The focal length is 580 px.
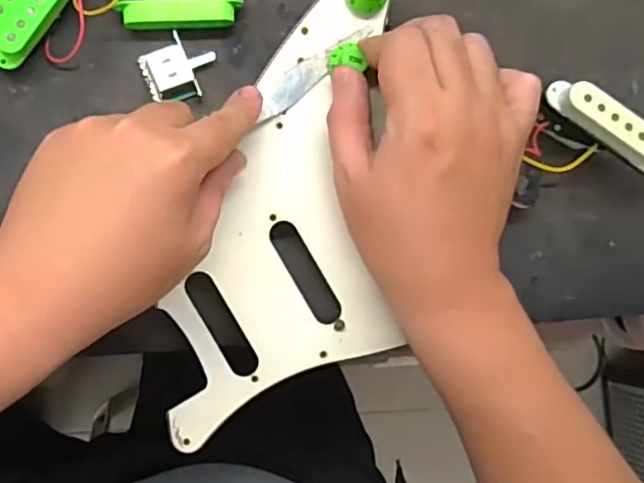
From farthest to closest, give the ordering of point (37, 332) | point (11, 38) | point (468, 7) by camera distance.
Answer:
point (468, 7)
point (11, 38)
point (37, 332)

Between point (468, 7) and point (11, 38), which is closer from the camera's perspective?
point (11, 38)

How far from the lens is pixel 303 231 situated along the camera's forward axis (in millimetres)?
357

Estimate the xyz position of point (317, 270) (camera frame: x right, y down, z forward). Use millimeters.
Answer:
(-5, 16, 362)

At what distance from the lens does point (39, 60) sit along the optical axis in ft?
1.115

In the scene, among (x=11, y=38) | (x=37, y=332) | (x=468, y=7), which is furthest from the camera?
(x=468, y=7)

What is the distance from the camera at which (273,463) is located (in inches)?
22.58

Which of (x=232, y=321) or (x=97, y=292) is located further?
(x=232, y=321)

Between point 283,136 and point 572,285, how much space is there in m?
0.211

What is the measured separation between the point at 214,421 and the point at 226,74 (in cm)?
21.6

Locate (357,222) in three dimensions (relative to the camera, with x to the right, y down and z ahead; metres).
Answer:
(0.017, -0.011, 0.326)

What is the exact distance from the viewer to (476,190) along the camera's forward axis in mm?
308

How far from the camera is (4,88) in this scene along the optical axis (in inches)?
13.13

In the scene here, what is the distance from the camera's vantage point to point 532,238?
40.8 centimetres

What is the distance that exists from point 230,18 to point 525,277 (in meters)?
0.250

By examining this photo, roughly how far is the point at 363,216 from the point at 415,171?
38 millimetres

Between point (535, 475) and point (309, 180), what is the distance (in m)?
0.199

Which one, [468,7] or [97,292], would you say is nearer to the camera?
[97,292]

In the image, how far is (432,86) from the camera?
29.6cm

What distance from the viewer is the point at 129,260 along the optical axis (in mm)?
250

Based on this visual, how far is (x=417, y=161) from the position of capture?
298mm

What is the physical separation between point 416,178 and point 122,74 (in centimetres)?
19.5

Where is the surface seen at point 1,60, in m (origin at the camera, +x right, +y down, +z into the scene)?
(-0.196, -0.111, 0.321)
